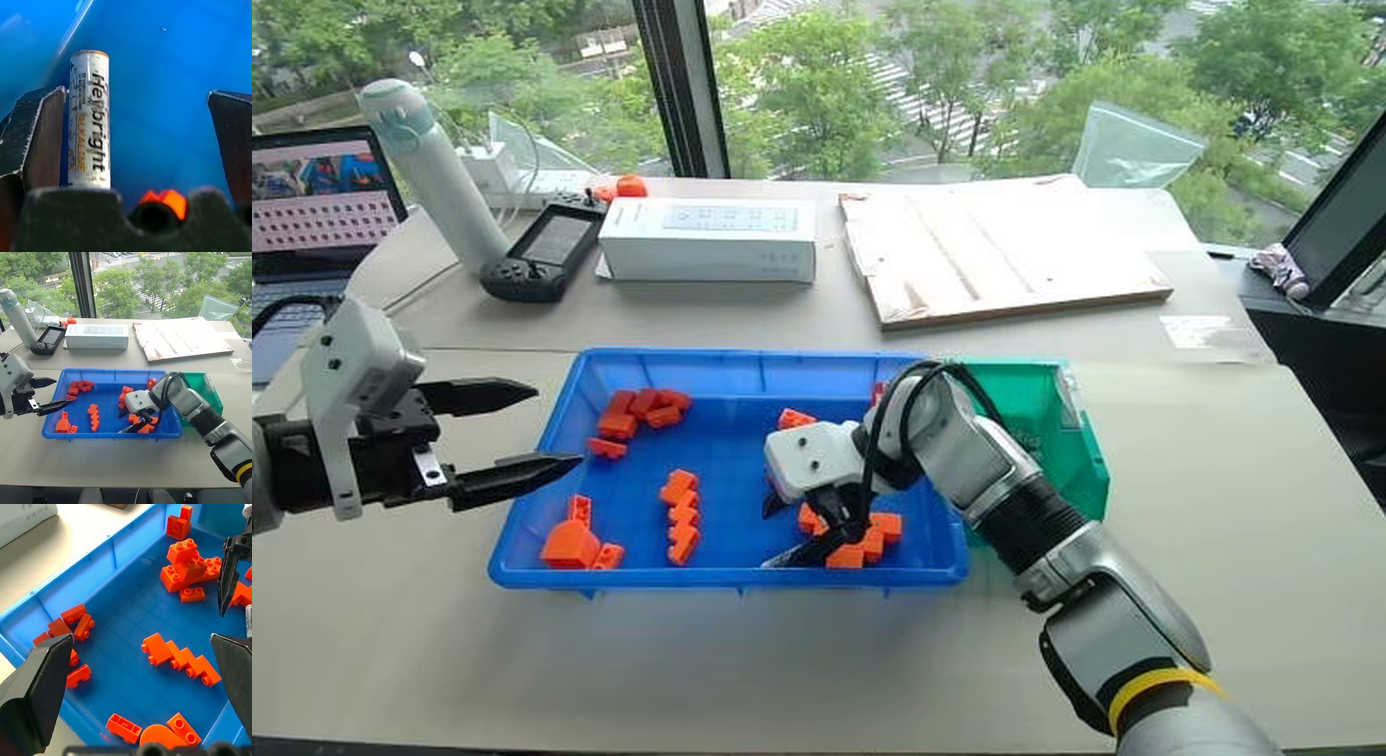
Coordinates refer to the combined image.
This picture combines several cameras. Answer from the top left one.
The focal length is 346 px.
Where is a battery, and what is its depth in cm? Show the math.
Location: (89, 118)
Opposite edges: (68, 119), (109, 119)
Size in the image = 109 - 68 = 41 px
Real size ~ 1.4 cm
Depth = focal length * real size / size in the image = 346 * 1.4 / 41 = 11.8 cm
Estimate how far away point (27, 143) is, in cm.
6.8
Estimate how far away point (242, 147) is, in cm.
8.3
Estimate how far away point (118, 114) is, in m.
0.131
